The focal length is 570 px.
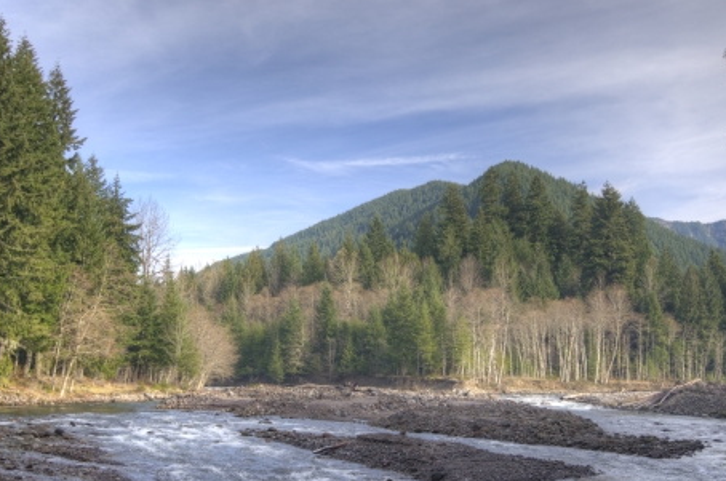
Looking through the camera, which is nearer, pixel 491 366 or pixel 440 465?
pixel 440 465

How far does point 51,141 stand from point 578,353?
213 feet

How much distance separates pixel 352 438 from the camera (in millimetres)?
22378

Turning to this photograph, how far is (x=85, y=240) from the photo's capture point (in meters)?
41.0

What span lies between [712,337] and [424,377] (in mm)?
43494

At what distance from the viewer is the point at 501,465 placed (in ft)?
56.8

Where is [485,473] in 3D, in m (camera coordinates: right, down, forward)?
(3.50, 6.71, 16.21)

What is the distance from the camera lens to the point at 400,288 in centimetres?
7521

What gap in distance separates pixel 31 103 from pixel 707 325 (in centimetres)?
8554

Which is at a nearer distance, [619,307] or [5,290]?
[5,290]

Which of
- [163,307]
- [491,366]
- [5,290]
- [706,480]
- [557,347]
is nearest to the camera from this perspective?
[706,480]

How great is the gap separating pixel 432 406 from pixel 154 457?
78.2 feet

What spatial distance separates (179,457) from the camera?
1823cm

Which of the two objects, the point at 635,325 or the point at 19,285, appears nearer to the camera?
the point at 19,285

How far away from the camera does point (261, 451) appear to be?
19.9m

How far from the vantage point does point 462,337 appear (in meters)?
67.0

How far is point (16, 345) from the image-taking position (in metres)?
34.7

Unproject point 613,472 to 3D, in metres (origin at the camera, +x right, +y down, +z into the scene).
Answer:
(7.78, 7.25, 17.82)

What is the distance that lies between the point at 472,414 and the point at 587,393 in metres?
33.2

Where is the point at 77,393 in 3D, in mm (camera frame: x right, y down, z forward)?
(-19750, 10636, 38053)

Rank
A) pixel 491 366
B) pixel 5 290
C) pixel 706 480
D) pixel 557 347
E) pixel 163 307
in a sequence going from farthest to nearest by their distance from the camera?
1. pixel 557 347
2. pixel 491 366
3. pixel 163 307
4. pixel 5 290
5. pixel 706 480

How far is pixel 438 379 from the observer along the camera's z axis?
6676 cm

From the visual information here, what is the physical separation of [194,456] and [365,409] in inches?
751
